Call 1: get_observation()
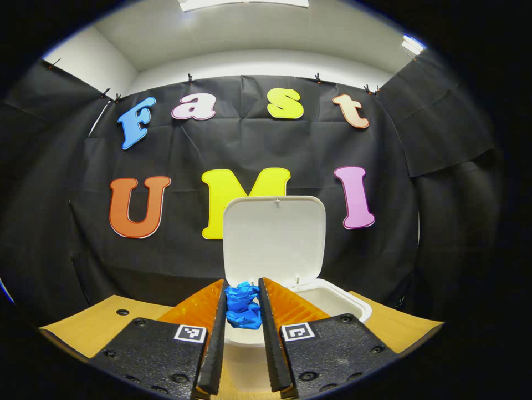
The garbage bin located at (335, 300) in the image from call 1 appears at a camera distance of 22.9 cm.
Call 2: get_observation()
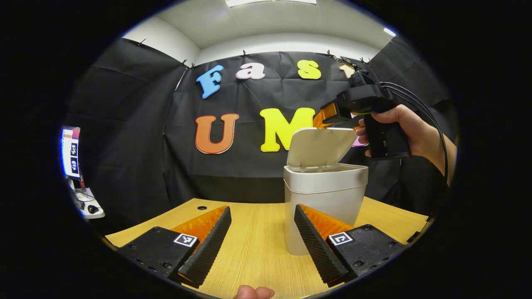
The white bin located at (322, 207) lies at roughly 22.0 cm from the camera.
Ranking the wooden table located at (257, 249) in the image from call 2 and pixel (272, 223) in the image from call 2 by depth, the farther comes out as pixel (272, 223) in the image from call 2.
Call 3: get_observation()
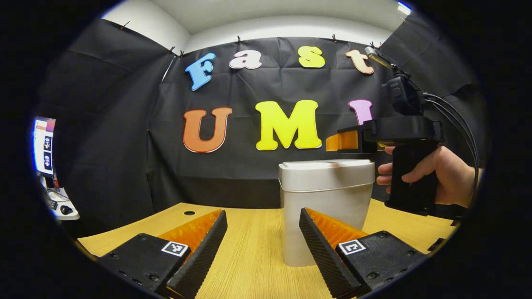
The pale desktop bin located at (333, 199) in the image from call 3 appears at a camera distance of 22.1 cm.
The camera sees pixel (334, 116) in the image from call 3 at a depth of 72.5 cm.
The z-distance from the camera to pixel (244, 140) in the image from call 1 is 68.6 cm.
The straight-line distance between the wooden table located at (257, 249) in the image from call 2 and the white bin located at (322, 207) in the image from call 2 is 24.8 cm.
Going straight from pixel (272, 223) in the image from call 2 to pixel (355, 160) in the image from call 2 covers 62.3 cm.
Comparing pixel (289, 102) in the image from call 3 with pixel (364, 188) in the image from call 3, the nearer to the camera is pixel (364, 188) in the image from call 3.
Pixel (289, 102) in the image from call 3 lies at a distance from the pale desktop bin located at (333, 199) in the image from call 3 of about 66.3 cm.
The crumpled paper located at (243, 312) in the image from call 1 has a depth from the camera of 10.3 cm.
